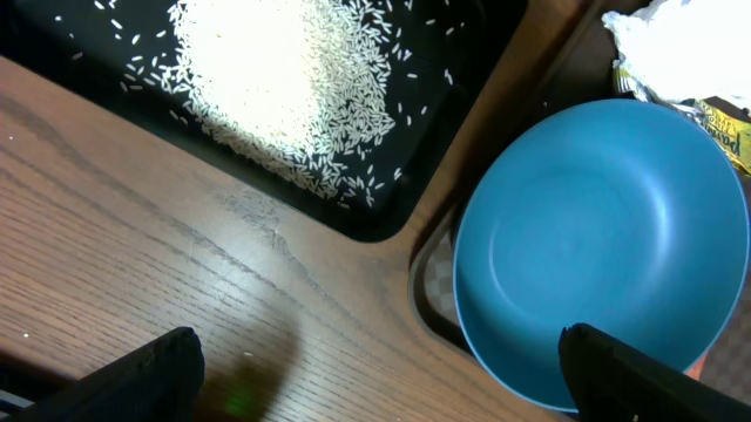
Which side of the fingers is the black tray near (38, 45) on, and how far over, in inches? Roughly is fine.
From here, 8 inches to the left.

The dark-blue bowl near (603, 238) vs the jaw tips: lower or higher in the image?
In the image, the dark-blue bowl near (603, 238) appears higher than the jaw tips.

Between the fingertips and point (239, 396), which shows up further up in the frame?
In the frame, the fingertips appear further up.

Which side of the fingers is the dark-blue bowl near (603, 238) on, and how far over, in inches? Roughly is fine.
From here, 7 inches to the right.

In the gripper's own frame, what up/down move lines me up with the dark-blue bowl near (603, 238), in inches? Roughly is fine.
Go 3 inches down.

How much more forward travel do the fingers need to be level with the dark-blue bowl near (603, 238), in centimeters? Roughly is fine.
Roughly 18 centimeters ahead of the tips.

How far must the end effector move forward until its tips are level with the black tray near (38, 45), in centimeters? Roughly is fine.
17 centimeters from the fingertips.

